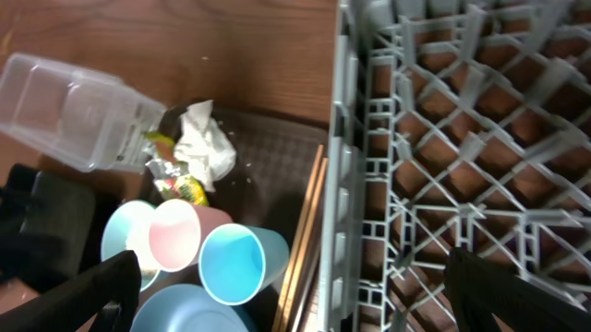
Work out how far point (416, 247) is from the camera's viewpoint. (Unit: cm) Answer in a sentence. Point (416, 247) sits about 29.3 centimetres away.
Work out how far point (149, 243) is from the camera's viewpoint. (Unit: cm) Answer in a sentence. Point (149, 243) sits about 33.9 centimetres away.
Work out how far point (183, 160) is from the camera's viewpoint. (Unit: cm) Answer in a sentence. Point (183, 160) sits about 42.4 centimetres away.
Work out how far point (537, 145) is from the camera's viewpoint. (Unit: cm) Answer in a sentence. Point (537, 145) sits about 27.1 centimetres away.
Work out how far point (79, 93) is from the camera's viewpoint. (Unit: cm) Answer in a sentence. Point (79, 93) sits about 58.6 centimetres away.
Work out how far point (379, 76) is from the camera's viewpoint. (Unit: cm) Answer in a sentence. Point (379, 76) sits about 34.1 centimetres away.
